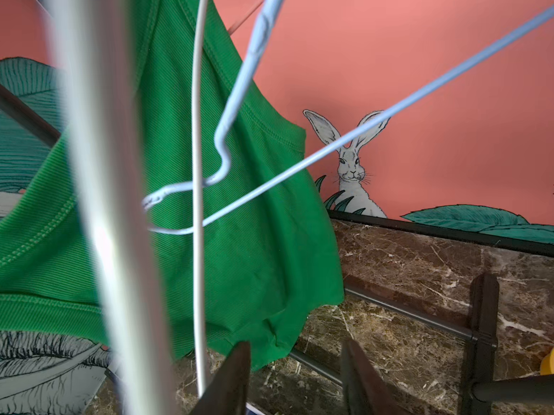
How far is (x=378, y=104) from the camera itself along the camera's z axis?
41.3 cm

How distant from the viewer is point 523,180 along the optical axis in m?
0.395

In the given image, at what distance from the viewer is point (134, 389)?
8.5cm

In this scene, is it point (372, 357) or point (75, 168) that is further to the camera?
point (372, 357)

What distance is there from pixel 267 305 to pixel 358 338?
0.781 feet

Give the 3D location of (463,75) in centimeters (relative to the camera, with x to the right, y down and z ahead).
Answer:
(26.6, -17.6, 32.9)

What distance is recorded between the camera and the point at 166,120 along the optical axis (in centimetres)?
20.0

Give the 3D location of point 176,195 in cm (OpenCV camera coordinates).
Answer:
(-9.0, -1.0, 22.4)

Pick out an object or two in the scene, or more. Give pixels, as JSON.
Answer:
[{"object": "blue hanger", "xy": [323, 152]}, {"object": "white hanger", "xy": [196, 105]}]

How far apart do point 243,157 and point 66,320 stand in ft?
0.654

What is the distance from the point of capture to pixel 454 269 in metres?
0.479

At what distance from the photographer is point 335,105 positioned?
1.480ft

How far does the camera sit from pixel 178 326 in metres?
0.271

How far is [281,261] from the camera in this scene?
0.379 metres

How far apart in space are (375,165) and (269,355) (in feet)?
1.428

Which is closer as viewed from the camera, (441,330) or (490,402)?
(490,402)

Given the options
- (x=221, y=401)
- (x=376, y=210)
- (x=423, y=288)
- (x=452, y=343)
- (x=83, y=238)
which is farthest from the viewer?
(x=376, y=210)

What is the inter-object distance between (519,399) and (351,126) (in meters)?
0.429
